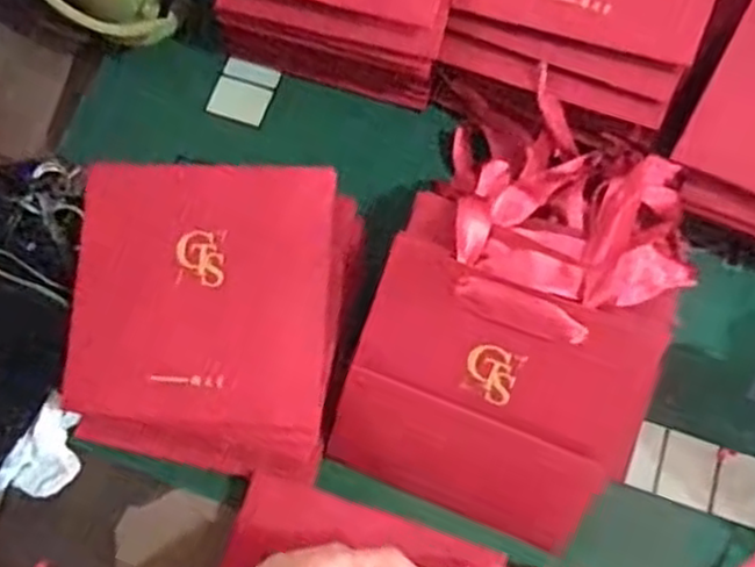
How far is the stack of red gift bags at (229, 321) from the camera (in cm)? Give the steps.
Edge pixels: (213, 166), (213, 472)
True size ≈ 16.8 cm
Size in the image = 472 − 166 = 306 px
Focal length ≈ 800 px
Depth = focal length × true size / size in the image = 800 × 16.8 / 306 = 43.9 cm
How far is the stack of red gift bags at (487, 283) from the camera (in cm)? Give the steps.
Edge pixels: (543, 69), (397, 488)
True size ≈ 24.1 cm
Size in the image = √((543 − 397)² + (488 − 69)²) = 444 px
Depth = focal length × true size / size in the image = 800 × 24.1 / 444 = 43.4 cm
